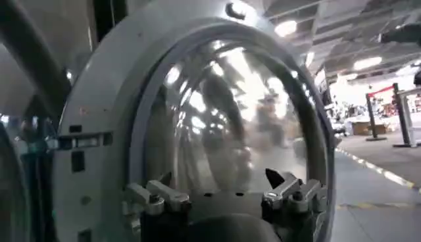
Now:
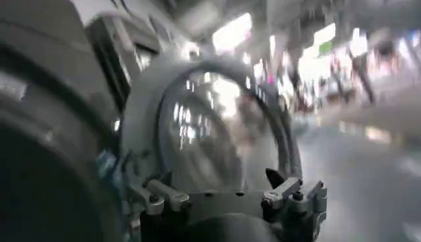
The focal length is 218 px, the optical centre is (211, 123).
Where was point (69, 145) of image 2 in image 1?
out of view
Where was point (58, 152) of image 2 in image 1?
out of view
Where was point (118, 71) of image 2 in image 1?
[116, 13]
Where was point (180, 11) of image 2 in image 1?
out of view
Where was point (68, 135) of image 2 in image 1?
out of view
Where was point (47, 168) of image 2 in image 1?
out of view
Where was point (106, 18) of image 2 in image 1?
out of view
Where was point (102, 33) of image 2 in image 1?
out of view
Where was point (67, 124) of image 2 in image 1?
out of view
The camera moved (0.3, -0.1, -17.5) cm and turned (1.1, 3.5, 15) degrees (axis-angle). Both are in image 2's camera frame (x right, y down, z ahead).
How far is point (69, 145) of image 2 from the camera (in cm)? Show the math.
Same point in image 1: out of view, so can't triangulate
Estimated depth ≈ 34.9 cm
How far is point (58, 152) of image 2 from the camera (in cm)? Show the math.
Same point in image 1: out of view, so can't triangulate
Estimated depth ≈ 33.8 cm
